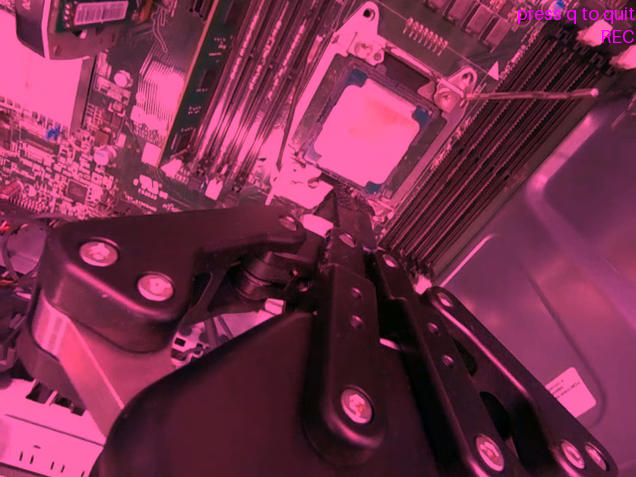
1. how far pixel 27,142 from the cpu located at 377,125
192 mm
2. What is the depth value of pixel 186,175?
221 mm
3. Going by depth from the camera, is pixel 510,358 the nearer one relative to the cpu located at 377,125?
yep
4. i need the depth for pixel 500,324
191 mm
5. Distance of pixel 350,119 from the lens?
193 mm
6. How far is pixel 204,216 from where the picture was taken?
97 mm
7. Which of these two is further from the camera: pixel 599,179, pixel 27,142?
pixel 27,142
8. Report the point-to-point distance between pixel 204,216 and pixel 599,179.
176 mm
